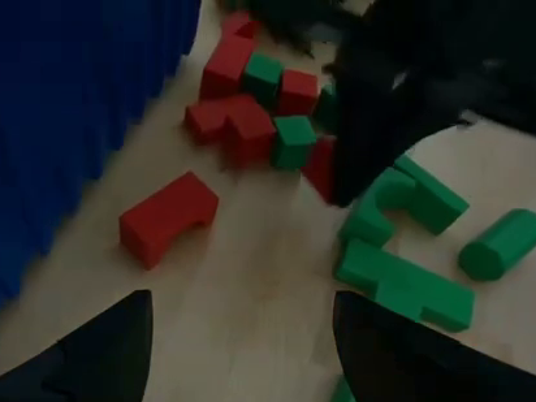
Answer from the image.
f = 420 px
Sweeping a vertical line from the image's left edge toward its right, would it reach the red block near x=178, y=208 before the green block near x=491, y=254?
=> Yes.
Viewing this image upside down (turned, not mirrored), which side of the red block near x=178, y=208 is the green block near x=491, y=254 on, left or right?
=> Left.
